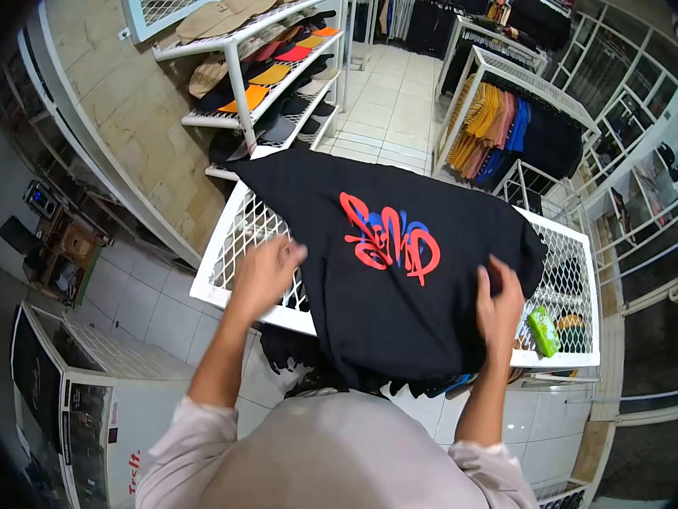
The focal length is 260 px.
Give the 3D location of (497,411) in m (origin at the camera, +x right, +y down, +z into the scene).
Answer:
(0.254, 0.258, 0.310)

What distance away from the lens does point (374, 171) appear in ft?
1.905

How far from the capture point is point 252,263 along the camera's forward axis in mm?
357

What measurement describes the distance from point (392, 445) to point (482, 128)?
64.69 inches

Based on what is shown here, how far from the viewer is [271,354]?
2.375ft

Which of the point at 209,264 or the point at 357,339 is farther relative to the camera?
the point at 209,264

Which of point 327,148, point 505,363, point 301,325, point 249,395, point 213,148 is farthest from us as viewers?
point 327,148

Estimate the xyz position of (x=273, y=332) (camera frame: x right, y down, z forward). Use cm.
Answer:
(-17.5, 20.5, 65.5)

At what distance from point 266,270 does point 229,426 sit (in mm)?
260

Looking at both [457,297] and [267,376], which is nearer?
[457,297]

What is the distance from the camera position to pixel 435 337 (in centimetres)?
41.6

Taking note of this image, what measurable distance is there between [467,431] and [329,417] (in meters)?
0.239

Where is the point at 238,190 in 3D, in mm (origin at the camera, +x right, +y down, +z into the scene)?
(-225, -142, 542)

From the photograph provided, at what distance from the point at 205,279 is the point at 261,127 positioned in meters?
0.685

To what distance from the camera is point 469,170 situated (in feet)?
5.514

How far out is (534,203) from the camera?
4.278ft

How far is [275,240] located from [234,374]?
0.712ft

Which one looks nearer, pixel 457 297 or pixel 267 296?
pixel 267 296

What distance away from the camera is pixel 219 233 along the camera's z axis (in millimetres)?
497

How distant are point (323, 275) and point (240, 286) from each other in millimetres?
147

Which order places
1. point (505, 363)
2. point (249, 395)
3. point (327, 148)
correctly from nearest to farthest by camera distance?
point (505, 363) → point (249, 395) → point (327, 148)

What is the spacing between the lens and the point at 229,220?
510 millimetres

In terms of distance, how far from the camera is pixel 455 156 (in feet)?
5.414
